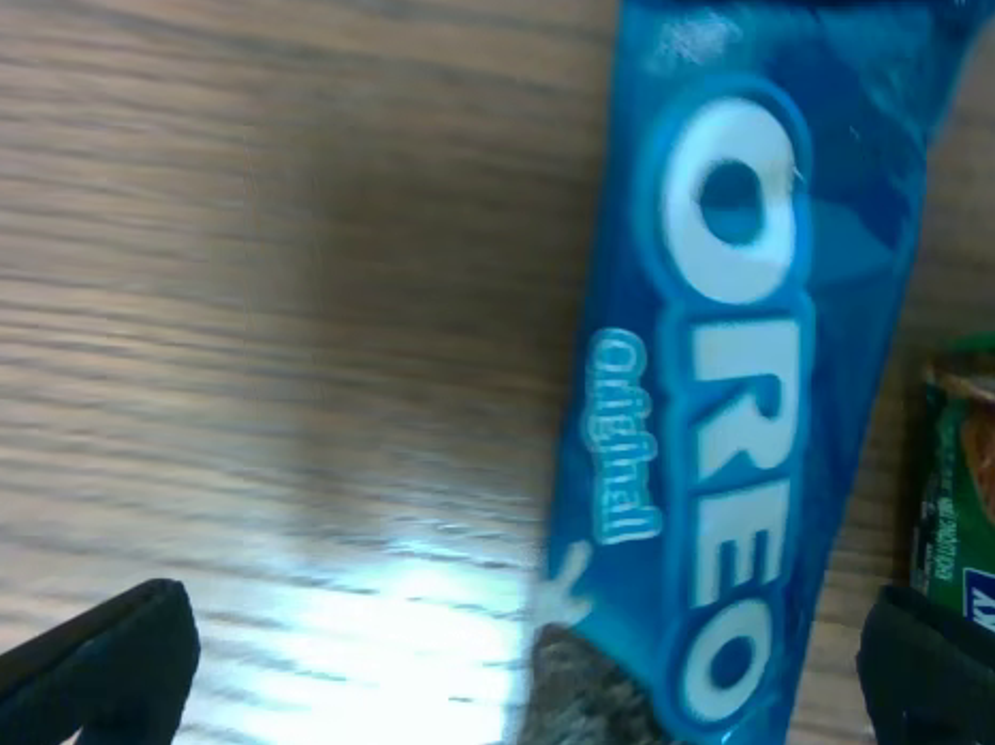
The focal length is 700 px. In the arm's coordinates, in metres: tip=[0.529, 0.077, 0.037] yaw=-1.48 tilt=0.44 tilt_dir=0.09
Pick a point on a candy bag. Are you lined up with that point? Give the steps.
Candy bag: at (784, 86)
Spot straight below the gripper: (516, 538)
Gap right in the image ≈ 0.039 m
Gap up in the image ≈ 0.076 m
Image right, in the arm's axes = (cos(yaw), sin(yaw)) = (cos(-1.48), sin(-1.48)) = (0.091, -0.996)
Image up, in the arm's axes = (-sin(yaw), cos(yaw)) = (0.996, 0.091)
Move = gap right × image right + gap up × image up = 0.039 × (0.091, -0.996) + 0.076 × (0.996, 0.091) = (0.079, -0.032) m
Target = tip + move = (0.529, 0.077) + (0.079, -0.032) = (0.608, 0.045) m
Length of the move = √(0.079² + (-0.032)²) = 0.085 m
Lined up (within 0.02 m)? 0.085 ≥ 0.02, so no
